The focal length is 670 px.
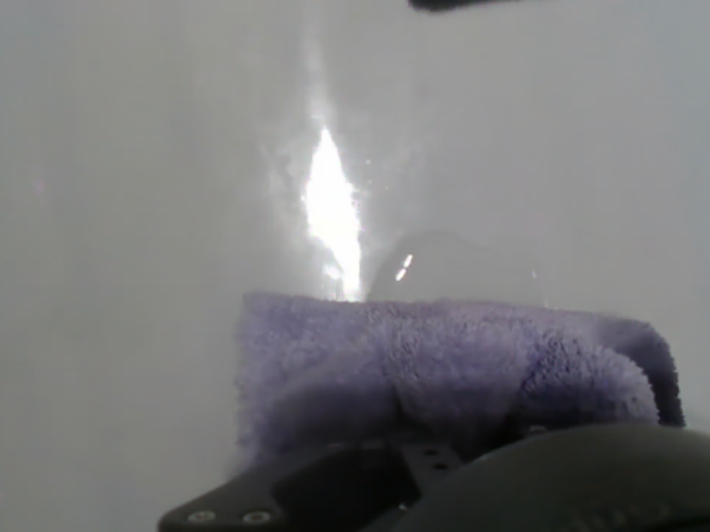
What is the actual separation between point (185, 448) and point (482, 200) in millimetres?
140

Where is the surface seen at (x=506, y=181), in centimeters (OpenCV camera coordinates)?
(5.6, -3.1, 24.9)

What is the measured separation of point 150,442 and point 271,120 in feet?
0.407

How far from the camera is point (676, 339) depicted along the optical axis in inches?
9.73

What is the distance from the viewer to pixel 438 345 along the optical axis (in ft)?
0.529

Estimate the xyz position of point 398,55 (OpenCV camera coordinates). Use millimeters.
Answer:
(16, -78, 250)

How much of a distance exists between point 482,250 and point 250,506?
162 millimetres

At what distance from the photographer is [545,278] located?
0.246 meters

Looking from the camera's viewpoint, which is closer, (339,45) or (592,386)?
(592,386)

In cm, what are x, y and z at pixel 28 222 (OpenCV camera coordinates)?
(-11.8, -1.6, 23.9)

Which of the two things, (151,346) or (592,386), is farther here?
(151,346)

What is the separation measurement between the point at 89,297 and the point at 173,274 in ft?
0.102

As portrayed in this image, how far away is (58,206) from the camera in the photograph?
24.0 cm

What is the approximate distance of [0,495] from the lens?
0.231 meters

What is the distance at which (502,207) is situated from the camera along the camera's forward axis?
24.8 cm

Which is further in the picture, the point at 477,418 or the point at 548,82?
the point at 548,82

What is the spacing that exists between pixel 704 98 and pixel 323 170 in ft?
0.474

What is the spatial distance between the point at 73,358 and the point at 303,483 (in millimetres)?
150

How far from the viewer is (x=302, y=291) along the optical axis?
24.2 centimetres

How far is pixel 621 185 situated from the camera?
0.251m

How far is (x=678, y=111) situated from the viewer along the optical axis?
9.99 inches
